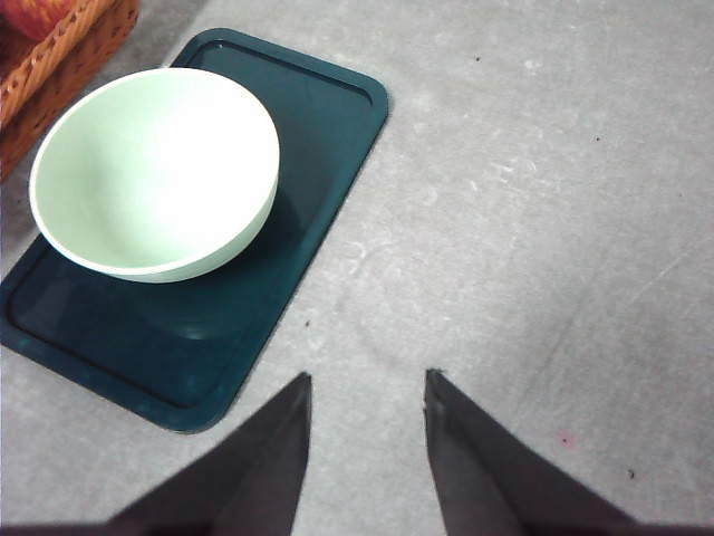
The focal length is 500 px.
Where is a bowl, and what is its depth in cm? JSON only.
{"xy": [154, 173], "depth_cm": 32.9}
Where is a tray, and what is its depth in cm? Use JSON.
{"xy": [170, 351], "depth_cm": 29.6}
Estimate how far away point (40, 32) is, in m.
0.355
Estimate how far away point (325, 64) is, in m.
0.374
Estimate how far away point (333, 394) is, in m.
0.289
